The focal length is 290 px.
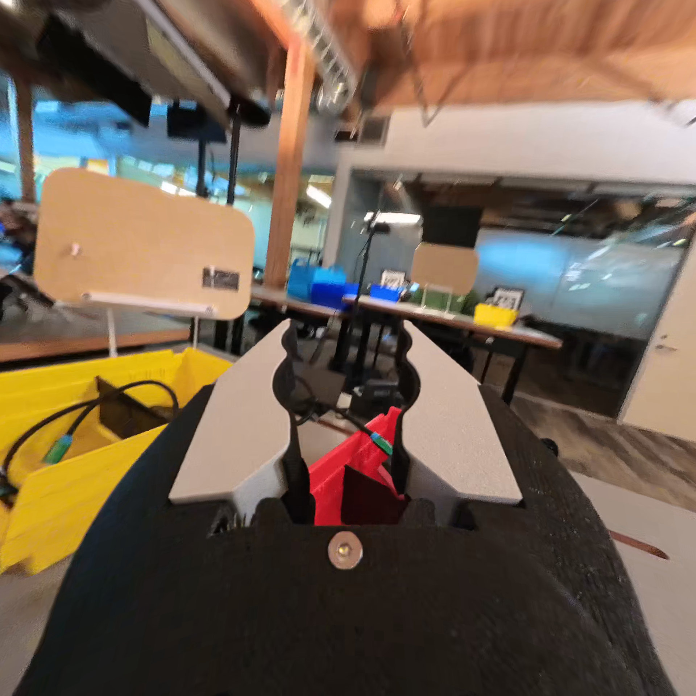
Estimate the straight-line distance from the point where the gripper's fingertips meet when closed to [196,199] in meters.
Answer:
0.59

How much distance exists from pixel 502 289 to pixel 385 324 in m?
1.23

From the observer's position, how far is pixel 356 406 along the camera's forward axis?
0.61 metres

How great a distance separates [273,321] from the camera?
263.1 centimetres

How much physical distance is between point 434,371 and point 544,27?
4188 mm

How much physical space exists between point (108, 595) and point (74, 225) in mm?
674

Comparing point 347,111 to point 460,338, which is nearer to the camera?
point 460,338

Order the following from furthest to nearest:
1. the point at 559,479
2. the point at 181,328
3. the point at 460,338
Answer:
1. the point at 460,338
2. the point at 181,328
3. the point at 559,479

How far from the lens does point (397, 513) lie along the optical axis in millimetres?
288

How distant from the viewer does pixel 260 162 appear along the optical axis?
14.267 ft

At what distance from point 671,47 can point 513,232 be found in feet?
5.90

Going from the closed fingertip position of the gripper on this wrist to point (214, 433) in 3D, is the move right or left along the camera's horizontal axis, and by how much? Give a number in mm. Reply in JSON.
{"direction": "left", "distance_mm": 35}

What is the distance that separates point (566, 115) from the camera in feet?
9.80

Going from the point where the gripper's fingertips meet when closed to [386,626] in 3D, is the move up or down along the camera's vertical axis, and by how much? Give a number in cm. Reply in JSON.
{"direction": "down", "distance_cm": 5.3}

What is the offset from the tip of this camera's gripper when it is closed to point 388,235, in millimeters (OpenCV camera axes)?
(541, -1491, 3750)

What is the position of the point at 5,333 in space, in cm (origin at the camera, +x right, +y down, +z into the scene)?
(-67.7, -2.8, 57.8)

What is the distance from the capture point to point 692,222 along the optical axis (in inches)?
111.21

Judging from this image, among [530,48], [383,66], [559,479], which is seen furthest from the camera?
[383,66]

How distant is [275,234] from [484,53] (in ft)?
9.33

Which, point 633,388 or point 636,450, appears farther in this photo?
point 633,388

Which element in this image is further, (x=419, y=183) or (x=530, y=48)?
(x=419, y=183)

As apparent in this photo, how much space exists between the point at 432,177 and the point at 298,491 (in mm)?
4253

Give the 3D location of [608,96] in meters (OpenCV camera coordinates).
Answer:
(2.487, -2.404, 2.793)

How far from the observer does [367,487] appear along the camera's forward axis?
30.1 centimetres

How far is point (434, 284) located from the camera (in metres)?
1.67

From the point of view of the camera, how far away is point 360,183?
13.266 feet

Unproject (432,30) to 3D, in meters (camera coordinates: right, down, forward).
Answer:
(0.826, -3.097, 2.849)
